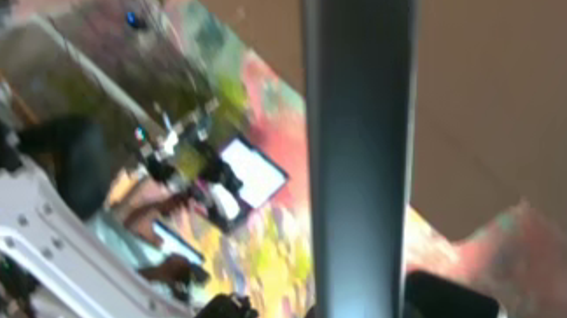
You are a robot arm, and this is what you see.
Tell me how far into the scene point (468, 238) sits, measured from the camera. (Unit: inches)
About 36.4 inches from the camera.
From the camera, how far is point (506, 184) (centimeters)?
About 86.5 centimeters.
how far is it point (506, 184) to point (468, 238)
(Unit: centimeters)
My estimate is 11.9 centimeters.
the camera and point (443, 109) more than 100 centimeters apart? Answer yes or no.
No.
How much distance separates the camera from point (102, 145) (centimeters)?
Roughly 183.8 centimeters.
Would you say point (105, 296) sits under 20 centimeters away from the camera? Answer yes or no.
No.
